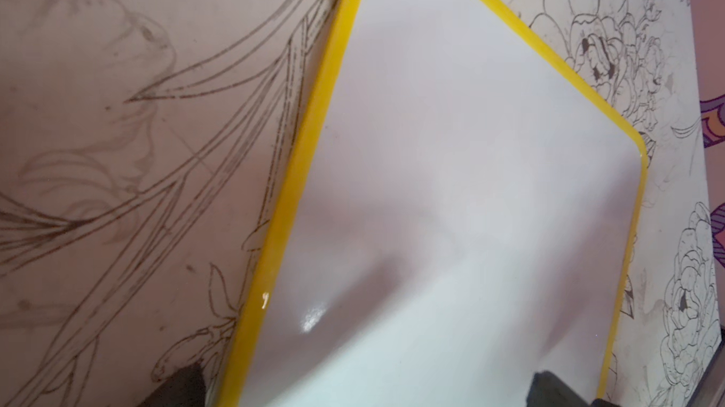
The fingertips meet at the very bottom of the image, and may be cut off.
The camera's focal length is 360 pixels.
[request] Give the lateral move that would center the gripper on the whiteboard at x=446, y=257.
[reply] right 3.0 centimeters
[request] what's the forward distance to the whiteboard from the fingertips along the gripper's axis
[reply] 4.7 centimeters
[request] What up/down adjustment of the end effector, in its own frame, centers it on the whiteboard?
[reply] up 0.5 centimeters
